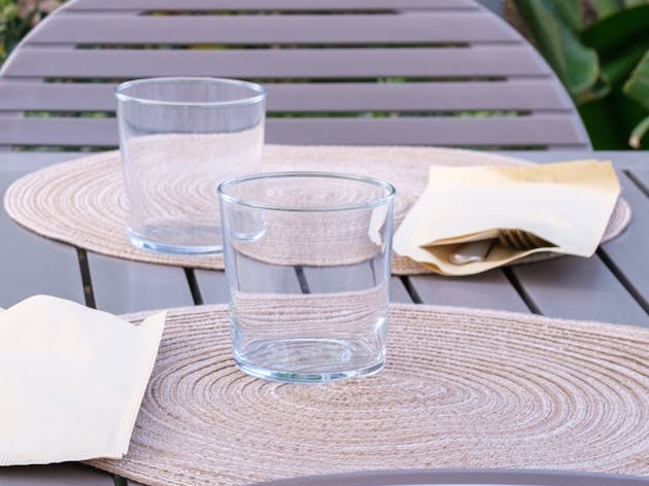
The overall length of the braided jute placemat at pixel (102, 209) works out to 1.3 ft.
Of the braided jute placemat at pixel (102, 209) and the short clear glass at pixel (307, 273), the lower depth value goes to the short clear glass.
